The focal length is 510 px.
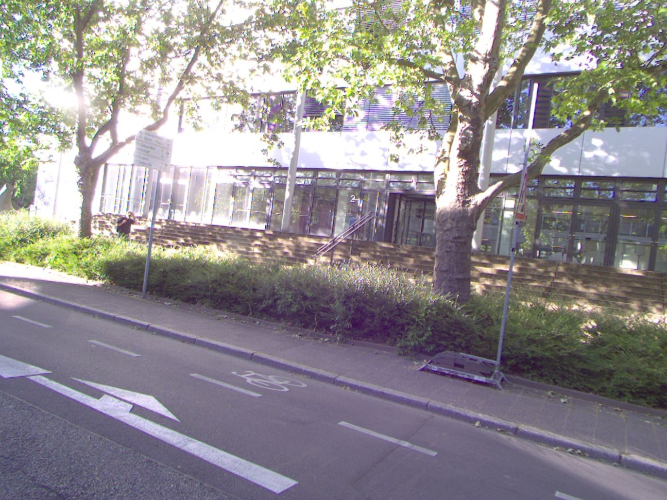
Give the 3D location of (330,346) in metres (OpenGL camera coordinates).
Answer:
(-0.06, -1.56, -8.55)

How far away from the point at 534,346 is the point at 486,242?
13.6 m

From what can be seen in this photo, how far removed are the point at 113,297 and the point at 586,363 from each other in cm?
897

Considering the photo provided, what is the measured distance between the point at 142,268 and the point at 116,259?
962mm

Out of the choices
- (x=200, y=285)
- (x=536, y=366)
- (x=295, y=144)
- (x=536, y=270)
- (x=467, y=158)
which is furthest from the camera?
(x=295, y=144)

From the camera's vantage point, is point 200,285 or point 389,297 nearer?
point 389,297

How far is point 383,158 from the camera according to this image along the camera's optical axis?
74.8ft

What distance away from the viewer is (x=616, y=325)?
839 centimetres

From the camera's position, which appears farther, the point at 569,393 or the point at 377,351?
the point at 377,351

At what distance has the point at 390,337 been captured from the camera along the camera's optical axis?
8.83 m

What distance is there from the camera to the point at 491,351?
788 cm

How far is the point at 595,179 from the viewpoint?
19.2m

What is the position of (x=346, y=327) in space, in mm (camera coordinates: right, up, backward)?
(213, -1294, -8888)

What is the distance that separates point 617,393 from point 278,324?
215 inches

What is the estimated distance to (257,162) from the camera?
2600cm

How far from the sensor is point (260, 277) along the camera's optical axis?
1014 cm

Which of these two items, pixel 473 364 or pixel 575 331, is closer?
pixel 473 364

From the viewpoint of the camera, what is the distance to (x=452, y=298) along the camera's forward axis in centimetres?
868

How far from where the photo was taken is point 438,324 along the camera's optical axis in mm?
8217

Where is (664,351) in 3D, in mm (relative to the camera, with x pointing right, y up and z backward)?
(4682, -1391, -7586)

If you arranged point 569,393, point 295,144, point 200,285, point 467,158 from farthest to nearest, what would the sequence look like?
point 295,144, point 200,285, point 467,158, point 569,393

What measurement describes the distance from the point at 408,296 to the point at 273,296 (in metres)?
2.65

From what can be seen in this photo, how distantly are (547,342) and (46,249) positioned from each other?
1228 cm
